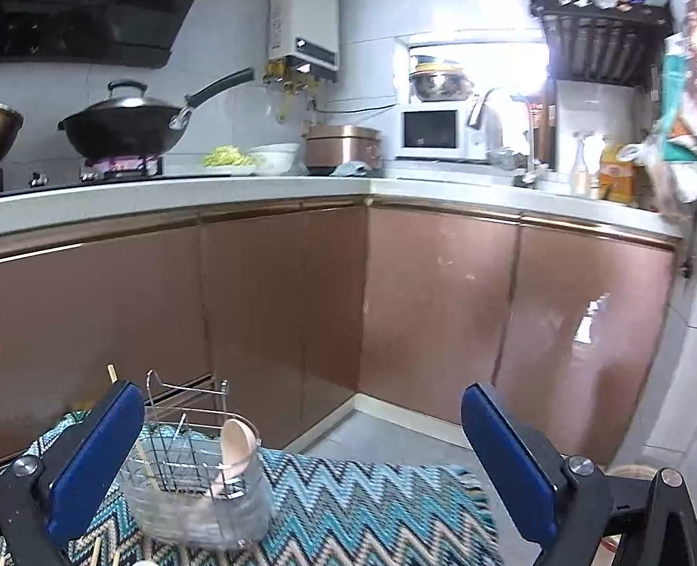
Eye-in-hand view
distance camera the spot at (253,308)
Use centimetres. 78.3 cm
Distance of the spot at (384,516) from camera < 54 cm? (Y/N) Y
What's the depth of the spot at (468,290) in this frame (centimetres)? 101.1 cm
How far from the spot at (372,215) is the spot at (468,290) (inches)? 14.0 in
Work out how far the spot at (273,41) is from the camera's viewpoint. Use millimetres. 1300 mm
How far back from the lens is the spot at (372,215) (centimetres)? 112.3 cm
